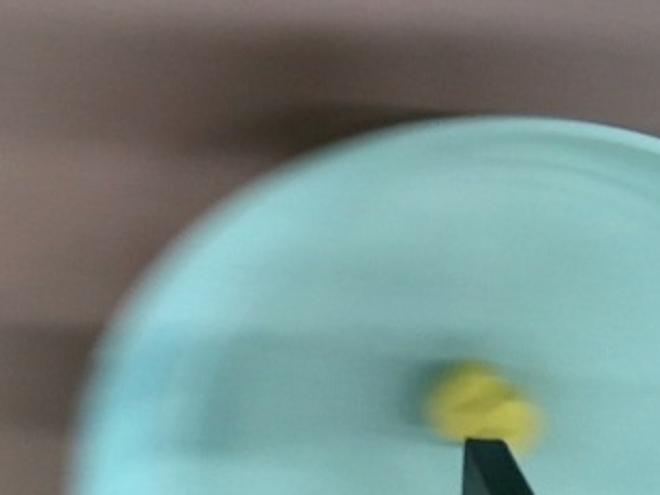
| far object the point at column 58, row 324 vs the point at column 573, row 138 | The point at column 58, row 324 |
| the point at column 579, row 108 camera depth | 199 mm |
| the point at column 20, row 335 depth value | 222 mm |
| the point at column 112, row 127 distance from lens | 202 mm |
| the point at column 80, row 251 camera distance | 213 mm |
| line length the point at column 112, row 127 to the point at column 80, row 251 | 35 mm |
| the point at column 433, row 373 z distance from camera | 216 mm |
